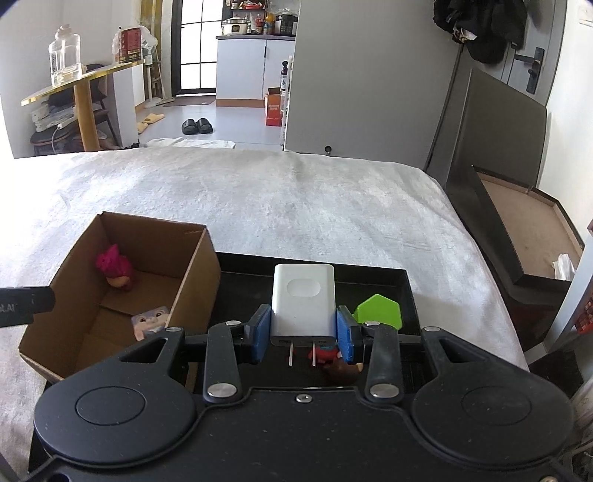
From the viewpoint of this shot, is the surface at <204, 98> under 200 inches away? yep
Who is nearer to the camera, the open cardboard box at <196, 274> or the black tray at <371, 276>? open cardboard box
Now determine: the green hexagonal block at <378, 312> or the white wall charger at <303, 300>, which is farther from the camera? green hexagonal block
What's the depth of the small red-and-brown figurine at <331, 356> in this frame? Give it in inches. 10.6
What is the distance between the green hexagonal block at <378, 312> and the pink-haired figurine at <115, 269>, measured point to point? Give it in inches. 11.4
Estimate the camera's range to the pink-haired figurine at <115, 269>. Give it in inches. 10.0
